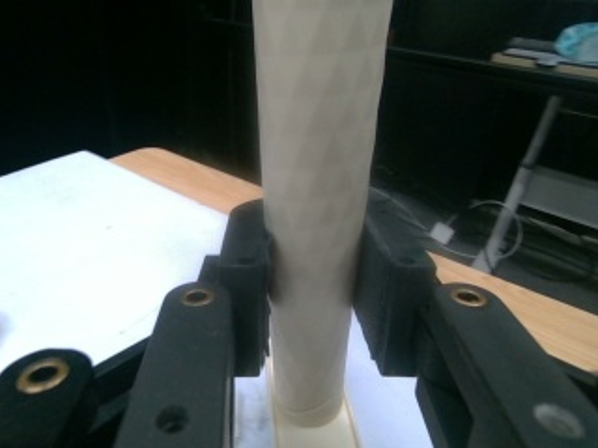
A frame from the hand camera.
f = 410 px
Query: Which is more close to camera, the spot at pixel (580, 137) or the brush handle located at (320, 159)?
Result: It's the brush handle located at (320, 159).
Query: Which is more close to camera, the spot at pixel (548, 342) or the spot at pixel (150, 84)?
Result: It's the spot at pixel (548, 342).
Query: Which is more close to camera, the spot at pixel (75, 252) or the spot at pixel (191, 114)?
Result: It's the spot at pixel (75, 252).
Query: Using depth, how far is the brush handle located at (320, 159) from the spot at pixel (548, 342), in feet?
Result: My estimate is 1.0 ft.
